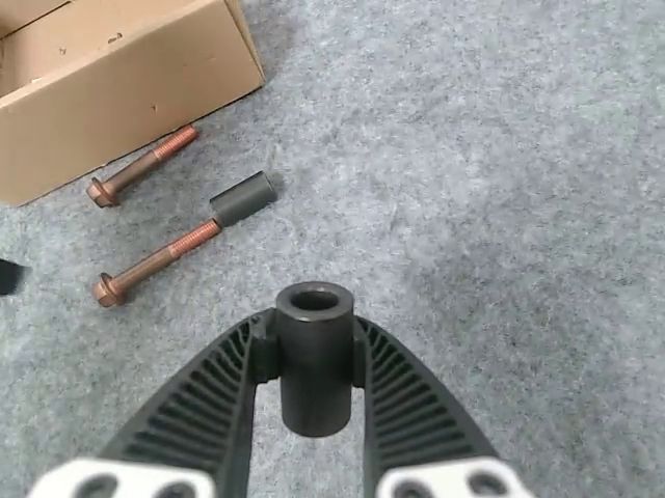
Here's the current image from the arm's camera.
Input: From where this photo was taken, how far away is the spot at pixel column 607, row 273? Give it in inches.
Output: ~8.6 in.
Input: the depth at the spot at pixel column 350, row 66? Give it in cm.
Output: ~29.9 cm.
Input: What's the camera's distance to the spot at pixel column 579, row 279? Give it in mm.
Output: ~219 mm.
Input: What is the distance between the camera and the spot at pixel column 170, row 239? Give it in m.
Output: ~0.273 m.
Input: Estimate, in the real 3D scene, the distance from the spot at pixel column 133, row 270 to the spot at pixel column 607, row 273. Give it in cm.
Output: ~23.9 cm.
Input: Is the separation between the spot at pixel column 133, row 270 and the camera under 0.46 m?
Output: Yes.
